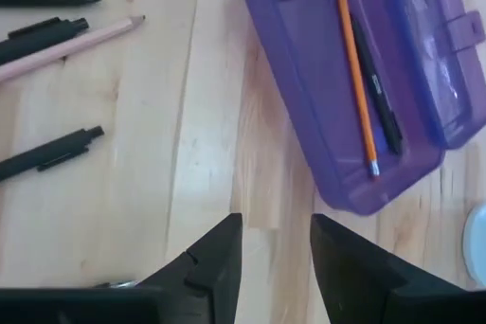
Could you work out how far sideways the hand has to go to line up with the black pen located at (382, 108)? Tell me briefly. 4.7 inches right.
To point the jaws dead-on at the orange pencil located at (357, 85), how much should they move horizontally and vertically in the end effector's frame? Tell me briefly. 3.6 inches right and 1.2 inches up, then it's aligned.
How much more forward travel do the fingers need to be level with the black pen located at (382, 108)? Tell me briefly. About 8.2 inches along the axis.
